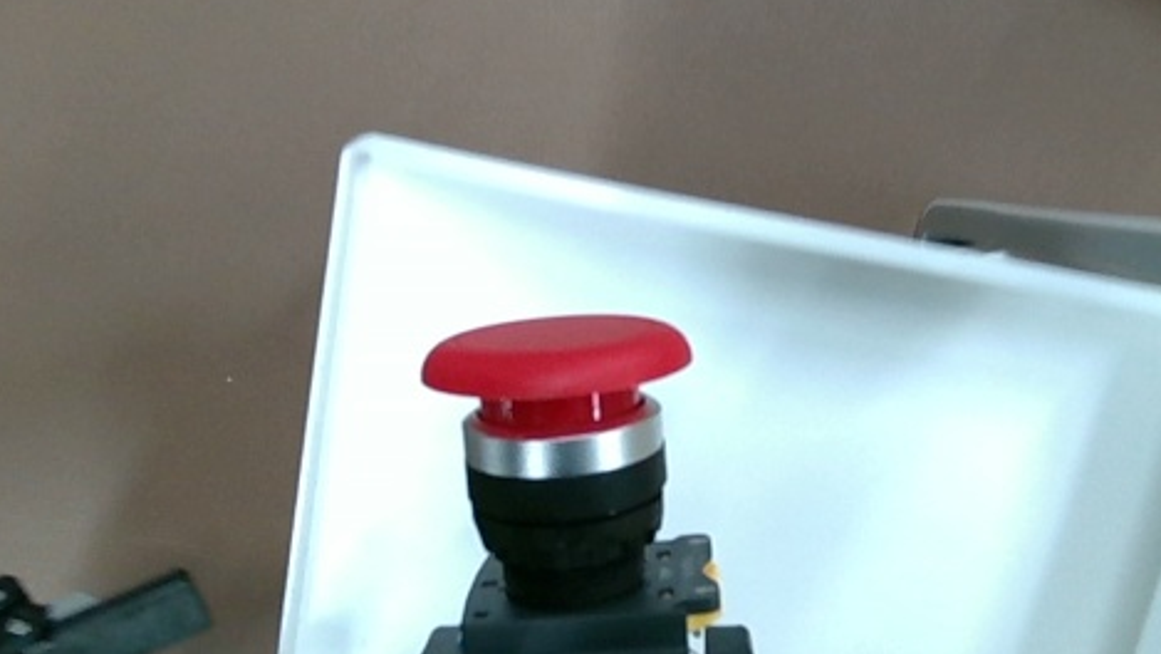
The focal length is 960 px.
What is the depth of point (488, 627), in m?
0.136
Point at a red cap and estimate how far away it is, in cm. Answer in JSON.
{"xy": [560, 362], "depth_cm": 13.6}
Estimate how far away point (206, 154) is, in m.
0.391
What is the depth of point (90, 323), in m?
0.405
